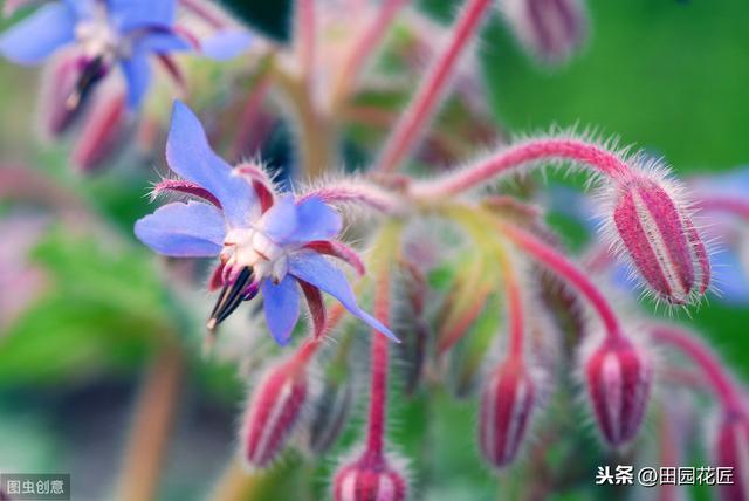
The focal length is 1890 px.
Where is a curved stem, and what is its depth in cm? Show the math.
Position in the image: (521, 160)
Edges: (413, 184), (614, 153)
Apparent size = √((614 − 413)² + (184 − 153)²) = 203 px
Actual size ≈ 1.9 cm
Depth = focal length × actual size ÷ apparent size = 1890 × 1.9 ÷ 203 = 17.7 cm
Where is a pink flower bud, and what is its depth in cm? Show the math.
Position in the image: (661, 240)
Edges: (627, 180), (694, 299)
Apparent size = √((694 − 627)² + (299 − 180)²) = 137 px
Actual size ≈ 1.1 cm
Depth = focal length × actual size ÷ apparent size = 1890 × 1.1 ÷ 137 = 15.2 cm
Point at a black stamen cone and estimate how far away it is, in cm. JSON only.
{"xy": [229, 297], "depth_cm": 15.8}
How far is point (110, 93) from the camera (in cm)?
20.6
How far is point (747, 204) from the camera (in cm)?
19.9
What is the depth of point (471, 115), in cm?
22.1
